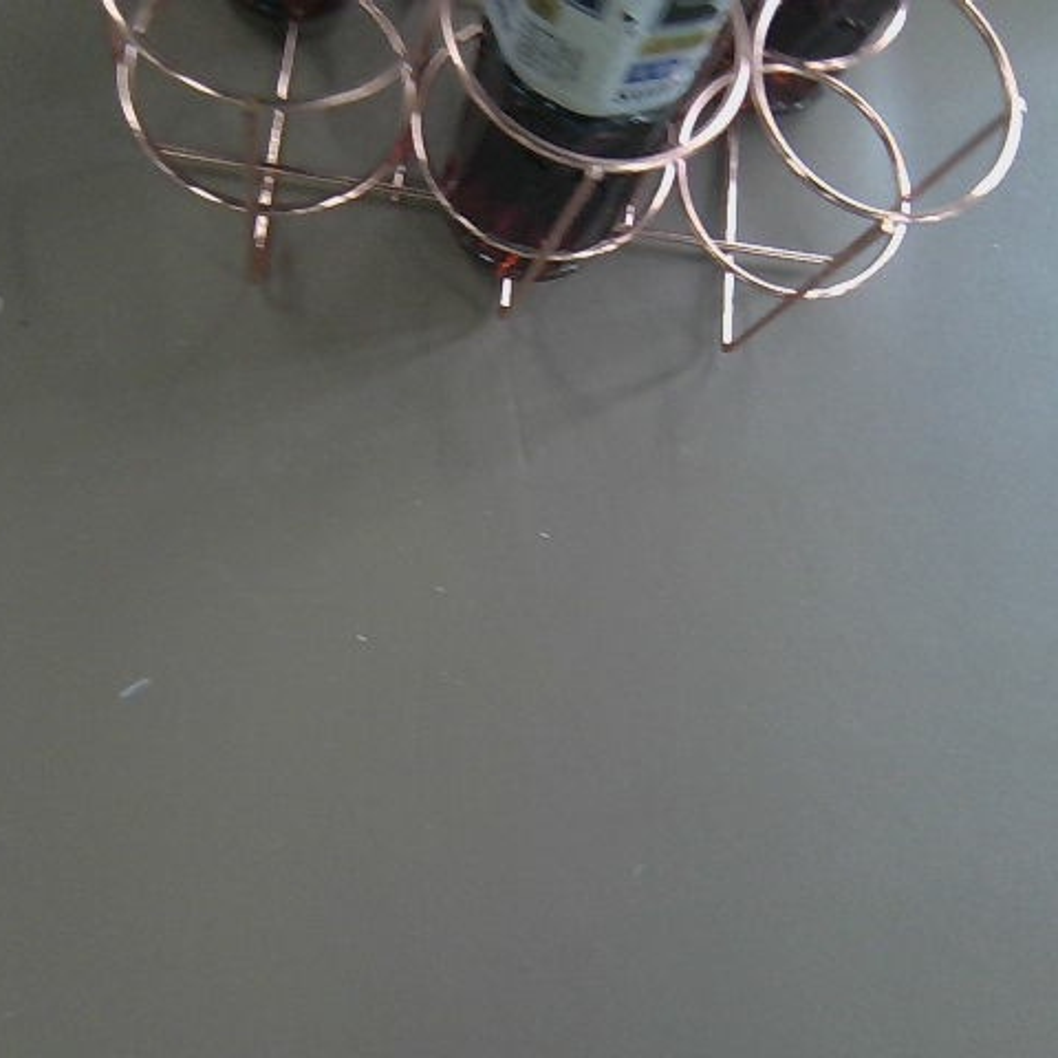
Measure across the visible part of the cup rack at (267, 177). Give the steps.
True span ≈ 33.5 cm
Edges: (170, 176), (1003, 176)
Apparent span = 1003 − 170 = 833 px
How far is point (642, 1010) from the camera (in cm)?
35.5
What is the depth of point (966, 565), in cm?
41.4
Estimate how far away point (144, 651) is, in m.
0.335
